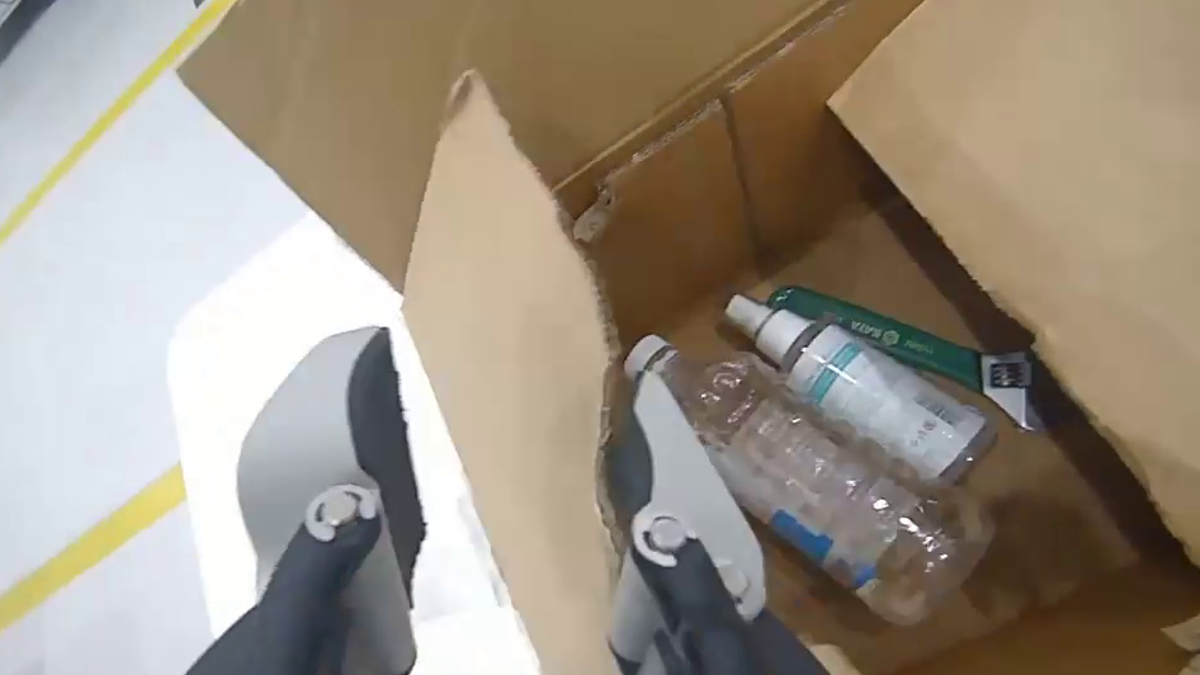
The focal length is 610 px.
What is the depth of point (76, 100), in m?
2.174
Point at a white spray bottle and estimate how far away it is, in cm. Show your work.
Pixel: (863, 387)
Endpoints: (733, 299), (974, 462)
Size in the image = sqrt((974 - 733)^2 + (462 - 299)^2) = 291 px
Real size ≈ 13.4 cm
Depth = focal length * real size / size in the image = 610 * 13.4 / 291 = 28.1 cm
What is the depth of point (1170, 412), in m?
0.176
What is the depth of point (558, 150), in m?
0.237
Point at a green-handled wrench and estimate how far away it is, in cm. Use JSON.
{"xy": [917, 347], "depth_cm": 29.7}
